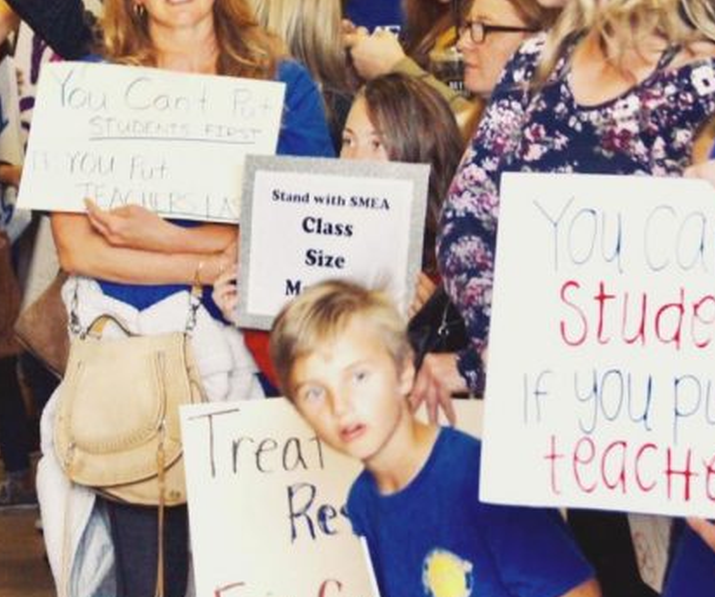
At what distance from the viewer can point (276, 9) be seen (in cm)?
427

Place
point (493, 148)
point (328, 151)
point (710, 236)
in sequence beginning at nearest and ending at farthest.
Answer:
point (710, 236) < point (493, 148) < point (328, 151)

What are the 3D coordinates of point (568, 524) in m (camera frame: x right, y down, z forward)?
(0.31, 0.33, 3.38)

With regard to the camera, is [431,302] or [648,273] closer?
[648,273]

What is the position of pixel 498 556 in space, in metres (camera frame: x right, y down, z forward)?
(0.18, 0.32, 2.89)

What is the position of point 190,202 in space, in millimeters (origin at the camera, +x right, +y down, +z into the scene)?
(-276, -159, 3808)

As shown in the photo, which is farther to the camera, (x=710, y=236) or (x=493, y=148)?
(x=493, y=148)

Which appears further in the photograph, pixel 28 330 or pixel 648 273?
pixel 28 330

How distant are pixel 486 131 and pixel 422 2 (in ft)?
3.43

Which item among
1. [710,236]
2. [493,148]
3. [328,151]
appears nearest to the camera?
[710,236]

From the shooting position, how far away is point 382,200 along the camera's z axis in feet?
11.6

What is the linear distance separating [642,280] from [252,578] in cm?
120

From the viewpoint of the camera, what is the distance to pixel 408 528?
2.97 m

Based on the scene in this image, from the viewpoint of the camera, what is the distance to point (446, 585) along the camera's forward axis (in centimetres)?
294

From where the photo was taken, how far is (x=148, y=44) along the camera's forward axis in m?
3.90

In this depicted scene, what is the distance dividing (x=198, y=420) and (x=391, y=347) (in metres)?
0.67

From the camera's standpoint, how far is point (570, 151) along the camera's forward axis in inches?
123

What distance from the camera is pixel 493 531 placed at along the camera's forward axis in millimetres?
2896

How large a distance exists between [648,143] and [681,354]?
1.90ft

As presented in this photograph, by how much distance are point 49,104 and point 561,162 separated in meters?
1.08

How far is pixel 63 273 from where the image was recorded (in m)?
4.04

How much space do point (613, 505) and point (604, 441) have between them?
7cm

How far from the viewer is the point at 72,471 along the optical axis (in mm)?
3828
